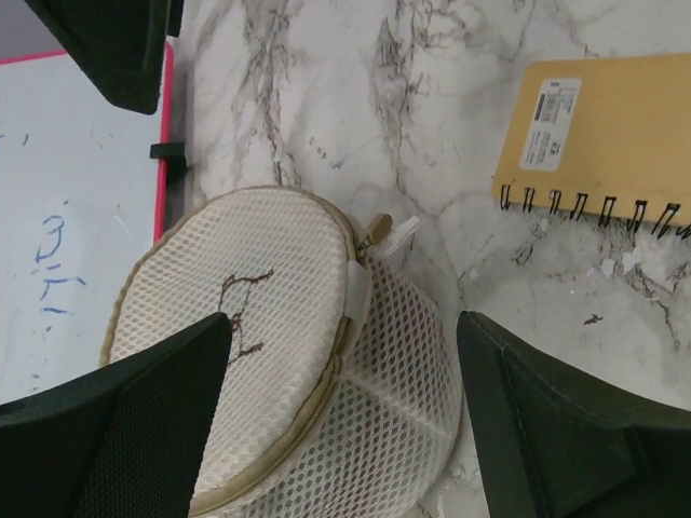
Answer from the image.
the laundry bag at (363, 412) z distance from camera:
205 mm.
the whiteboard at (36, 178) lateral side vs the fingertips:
Left.
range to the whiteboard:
423 mm.
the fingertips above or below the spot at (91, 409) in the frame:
Above.
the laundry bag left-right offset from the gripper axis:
Right: 6 mm.
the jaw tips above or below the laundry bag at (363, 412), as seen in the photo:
Above.
